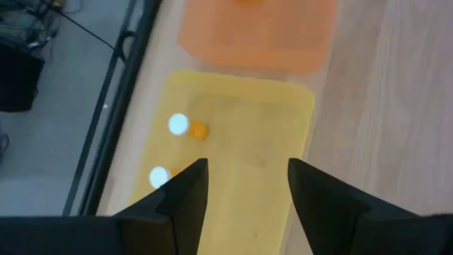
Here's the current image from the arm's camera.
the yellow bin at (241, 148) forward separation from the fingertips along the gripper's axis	18.3 centimeters
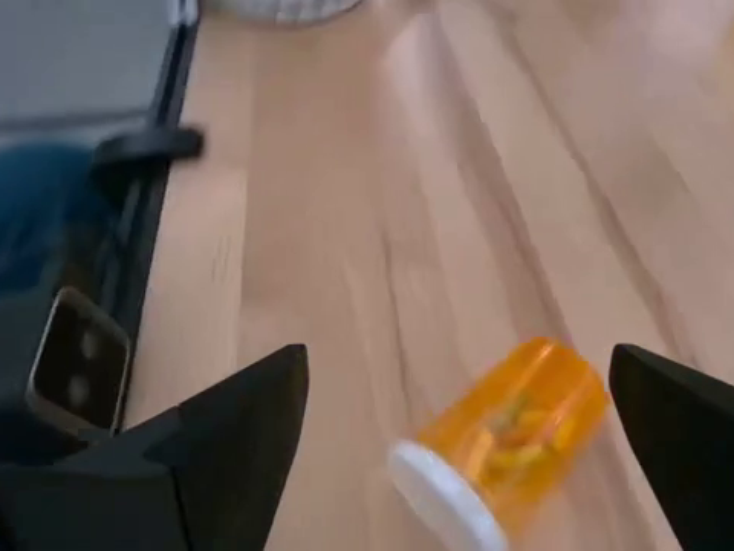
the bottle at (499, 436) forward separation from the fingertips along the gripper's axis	2.4 centimeters
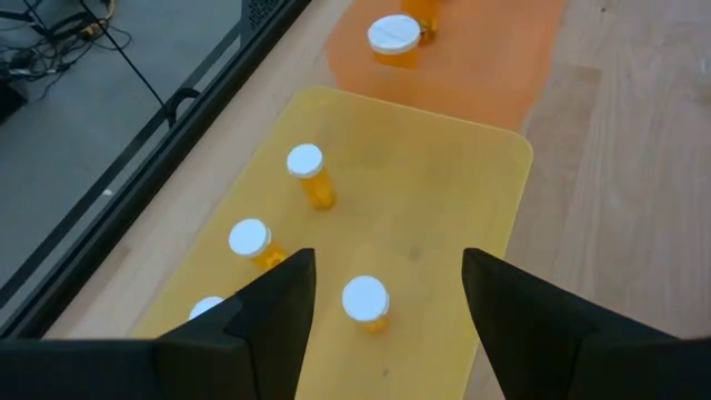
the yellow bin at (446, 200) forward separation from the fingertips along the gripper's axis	18.6 centimeters
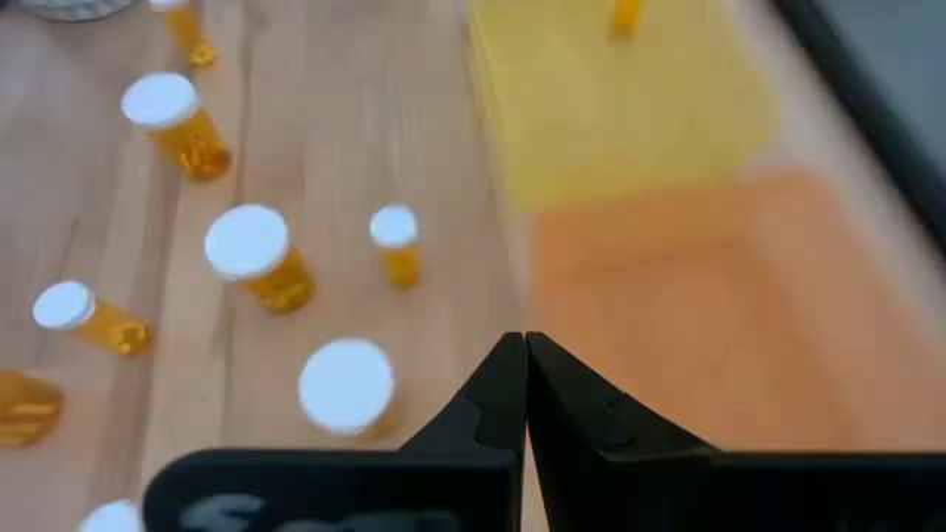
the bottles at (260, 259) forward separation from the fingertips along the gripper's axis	14.7 centimeters
